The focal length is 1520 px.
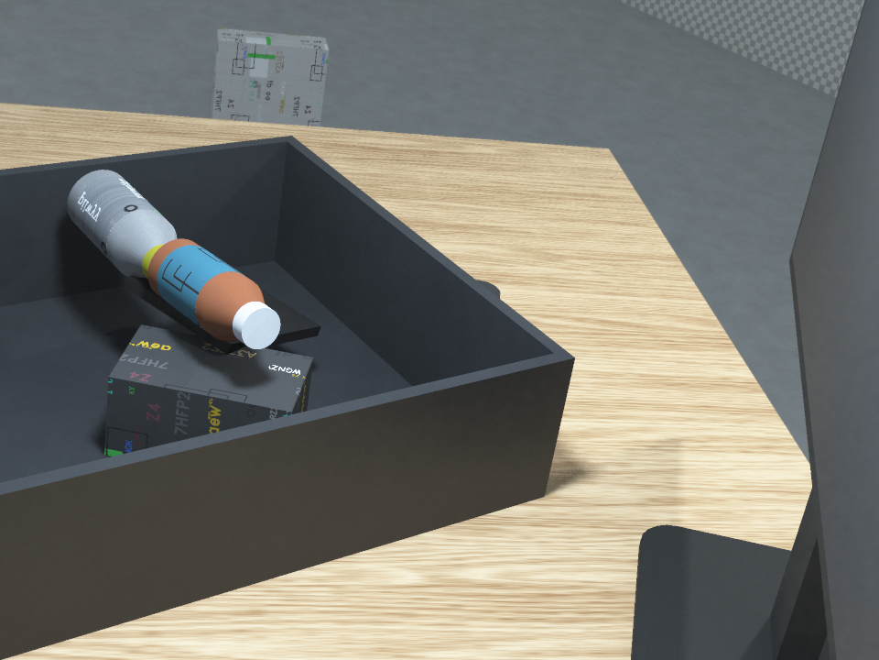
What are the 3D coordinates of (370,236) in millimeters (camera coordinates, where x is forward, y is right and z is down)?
(1239, -56, -76)

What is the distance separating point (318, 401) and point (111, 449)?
177 mm

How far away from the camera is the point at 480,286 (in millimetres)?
1139

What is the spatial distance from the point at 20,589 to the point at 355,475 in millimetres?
227

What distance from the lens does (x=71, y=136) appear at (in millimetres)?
1559

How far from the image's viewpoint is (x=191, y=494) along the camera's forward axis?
0.918 meters

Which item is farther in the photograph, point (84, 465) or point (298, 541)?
point (298, 541)

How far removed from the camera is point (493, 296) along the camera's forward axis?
112.8 cm

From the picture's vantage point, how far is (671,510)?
113.3cm

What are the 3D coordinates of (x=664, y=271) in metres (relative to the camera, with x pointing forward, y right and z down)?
(1.488, 0.220, -0.057)

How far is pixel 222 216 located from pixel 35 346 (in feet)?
0.696

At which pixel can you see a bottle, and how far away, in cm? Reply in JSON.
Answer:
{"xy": [212, 294], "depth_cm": 104.2}

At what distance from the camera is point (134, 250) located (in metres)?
1.126

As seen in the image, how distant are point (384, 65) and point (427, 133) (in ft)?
1.609

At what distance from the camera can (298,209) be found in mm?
1327

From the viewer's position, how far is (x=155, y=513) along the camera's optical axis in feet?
2.982

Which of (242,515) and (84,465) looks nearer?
(84,465)

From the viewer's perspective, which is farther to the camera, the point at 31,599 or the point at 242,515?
the point at 242,515
